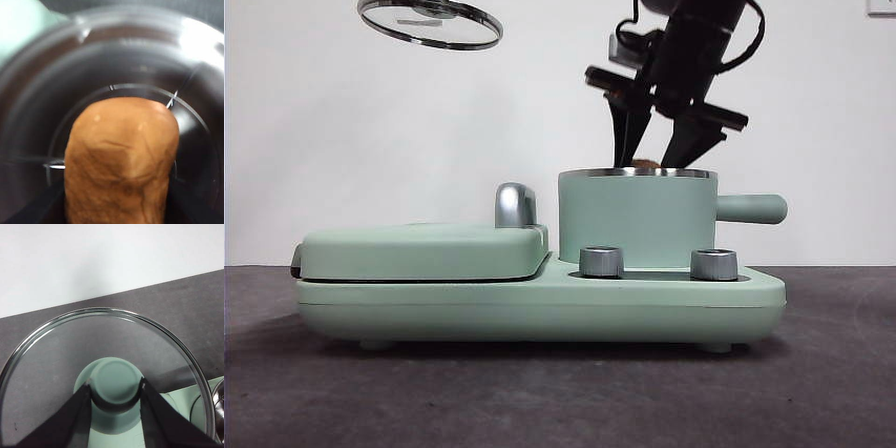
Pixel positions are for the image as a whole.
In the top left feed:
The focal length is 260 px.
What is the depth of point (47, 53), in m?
0.14
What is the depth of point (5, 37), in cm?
17.5
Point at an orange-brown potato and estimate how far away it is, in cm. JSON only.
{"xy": [120, 174], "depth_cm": 9.0}
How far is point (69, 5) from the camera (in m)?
0.28
